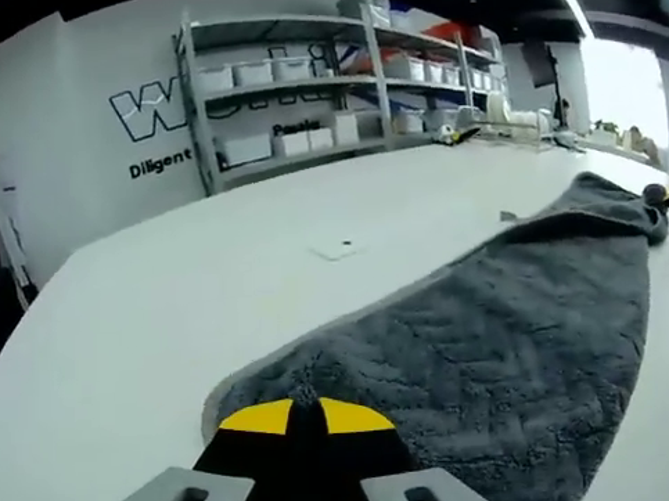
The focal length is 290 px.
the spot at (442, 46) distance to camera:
8.9 ft.
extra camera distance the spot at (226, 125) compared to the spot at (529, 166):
5.2 ft.
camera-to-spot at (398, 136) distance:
8.4 ft.
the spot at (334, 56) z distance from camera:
8.3 ft.
